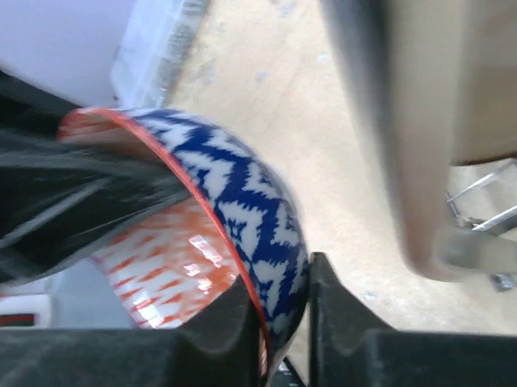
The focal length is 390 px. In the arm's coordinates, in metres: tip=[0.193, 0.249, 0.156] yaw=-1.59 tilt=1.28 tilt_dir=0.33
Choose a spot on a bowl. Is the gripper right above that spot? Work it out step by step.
Bowl: pixel (238, 190)
Where the gripper would land: (453, 276)
Offset right in the picture ≈ 0.029 m, ignoring height (the point only appears left of the landing spot because of the viewpoint)
Offset up in the picture ≈ 0.013 m
Picture right, in the arm's axes = (cos(yaw), sin(yaw)) = (cos(-1.59), sin(-1.59)) = (-0.019, -1.000)
Picture up, in the arm's axes = (-sin(yaw), cos(yaw)) = (1.000, -0.019)
Move = offset right × picture right + offset up × picture up = 0.029 × (-0.019, -1.000) + 0.013 × (1.000, -0.019) = (0.012, -0.029) m
Target = tip + move = (0.193, 0.249) + (0.012, -0.029) = (0.205, 0.220) m
Distance to move = √(0.012² + (-0.029)²) = 0.031 m
Lined up (within 0.02 m)? 0.031 ≥ 0.02, so no
